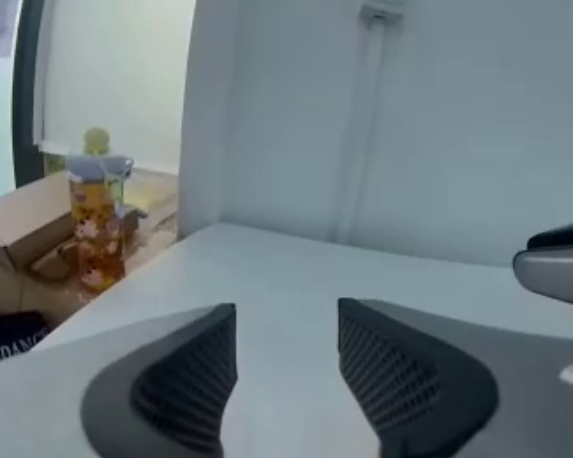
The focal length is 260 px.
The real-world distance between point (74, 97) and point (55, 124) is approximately 181 millimetres.
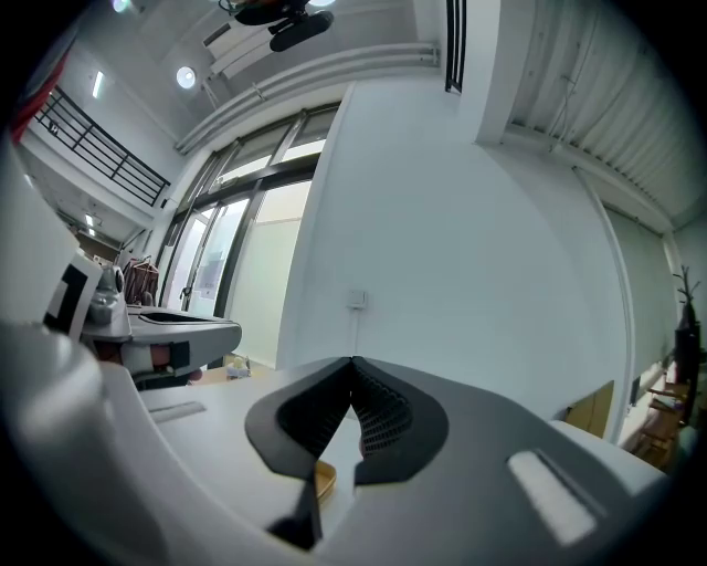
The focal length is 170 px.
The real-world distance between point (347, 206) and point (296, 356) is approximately 841 millimetres.
